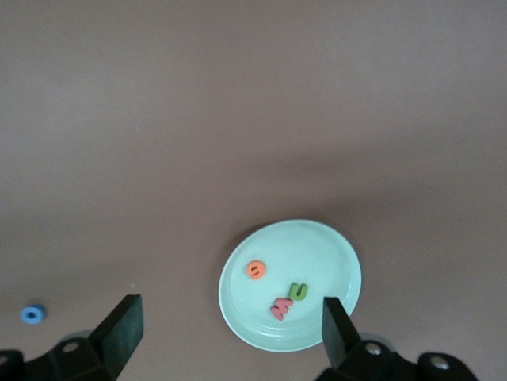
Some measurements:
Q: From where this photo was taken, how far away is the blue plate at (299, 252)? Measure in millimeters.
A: 426
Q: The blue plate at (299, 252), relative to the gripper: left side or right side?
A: right
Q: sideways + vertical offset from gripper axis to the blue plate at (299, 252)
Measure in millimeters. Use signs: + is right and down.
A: [75, 54]
